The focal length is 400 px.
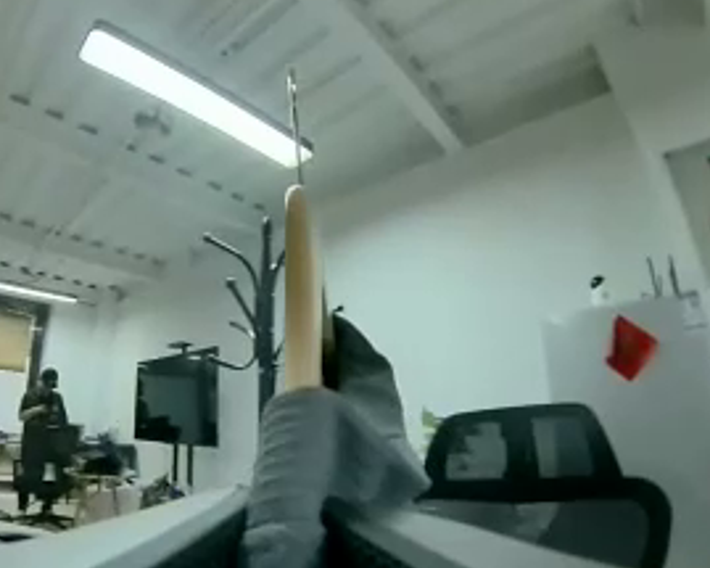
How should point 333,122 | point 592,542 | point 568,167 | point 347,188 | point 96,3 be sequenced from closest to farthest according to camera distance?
point 592,542 < point 96,3 < point 568,167 < point 333,122 < point 347,188

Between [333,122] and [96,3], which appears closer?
[96,3]

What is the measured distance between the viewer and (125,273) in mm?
3857

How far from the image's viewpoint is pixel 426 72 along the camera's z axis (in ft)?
6.414

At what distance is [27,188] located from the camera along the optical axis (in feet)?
8.209

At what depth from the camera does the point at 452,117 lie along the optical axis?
225.1cm

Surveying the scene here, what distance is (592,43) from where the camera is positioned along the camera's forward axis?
1.747 m

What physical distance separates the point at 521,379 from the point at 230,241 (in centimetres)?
264.5

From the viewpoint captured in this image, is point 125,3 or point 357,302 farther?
point 357,302

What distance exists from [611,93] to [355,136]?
143.7cm

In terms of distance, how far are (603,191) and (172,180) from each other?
2.560 m

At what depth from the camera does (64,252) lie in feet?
10.795

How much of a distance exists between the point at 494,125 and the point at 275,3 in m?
1.338

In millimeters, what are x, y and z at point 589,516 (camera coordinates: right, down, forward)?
(414, 389, 592)

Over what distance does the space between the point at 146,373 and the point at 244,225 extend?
1562 millimetres

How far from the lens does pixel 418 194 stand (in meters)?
2.352

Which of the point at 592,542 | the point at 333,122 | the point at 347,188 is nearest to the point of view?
the point at 592,542

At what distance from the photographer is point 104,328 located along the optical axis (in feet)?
14.384

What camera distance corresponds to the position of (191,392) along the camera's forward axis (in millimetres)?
2620

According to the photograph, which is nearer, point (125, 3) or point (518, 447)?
point (518, 447)

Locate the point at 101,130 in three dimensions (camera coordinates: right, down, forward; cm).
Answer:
(-155.0, -97.8, 208.3)

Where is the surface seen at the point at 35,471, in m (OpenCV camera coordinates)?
(-2.750, 1.675, 2.610)

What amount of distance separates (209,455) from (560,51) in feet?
11.587
